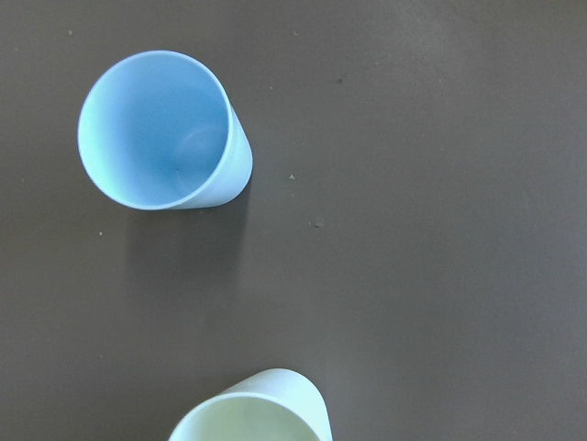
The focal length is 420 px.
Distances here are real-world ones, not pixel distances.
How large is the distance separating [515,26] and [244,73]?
0.172 meters

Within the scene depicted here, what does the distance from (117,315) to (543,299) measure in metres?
0.263

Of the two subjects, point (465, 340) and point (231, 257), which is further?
point (231, 257)

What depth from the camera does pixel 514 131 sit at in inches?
10.00

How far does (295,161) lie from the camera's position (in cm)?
27.2

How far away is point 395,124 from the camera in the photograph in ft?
0.869

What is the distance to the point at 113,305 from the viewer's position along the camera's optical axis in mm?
282

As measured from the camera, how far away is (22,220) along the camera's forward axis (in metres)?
0.297

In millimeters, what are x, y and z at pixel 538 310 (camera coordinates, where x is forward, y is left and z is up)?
(243, -140, -52)

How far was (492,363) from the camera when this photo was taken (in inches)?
9.62

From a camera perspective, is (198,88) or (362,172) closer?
(198,88)

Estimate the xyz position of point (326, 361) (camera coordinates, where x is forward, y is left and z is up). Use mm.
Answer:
(258, -19, -87)

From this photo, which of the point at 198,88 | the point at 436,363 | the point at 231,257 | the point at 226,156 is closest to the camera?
the point at 226,156

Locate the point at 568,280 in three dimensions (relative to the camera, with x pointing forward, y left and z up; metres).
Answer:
(0.242, -0.157, -0.035)

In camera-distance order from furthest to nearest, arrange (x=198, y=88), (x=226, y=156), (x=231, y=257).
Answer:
(x=231, y=257)
(x=198, y=88)
(x=226, y=156)

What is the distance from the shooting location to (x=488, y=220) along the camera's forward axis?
0.826ft

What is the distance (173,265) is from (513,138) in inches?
8.89

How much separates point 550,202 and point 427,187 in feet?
0.230

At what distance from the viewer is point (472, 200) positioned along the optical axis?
0.254 m

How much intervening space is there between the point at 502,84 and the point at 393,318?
0.156 meters

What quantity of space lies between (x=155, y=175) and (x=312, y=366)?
152mm

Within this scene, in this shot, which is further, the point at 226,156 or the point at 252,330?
the point at 252,330

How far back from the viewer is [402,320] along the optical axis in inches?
10.00
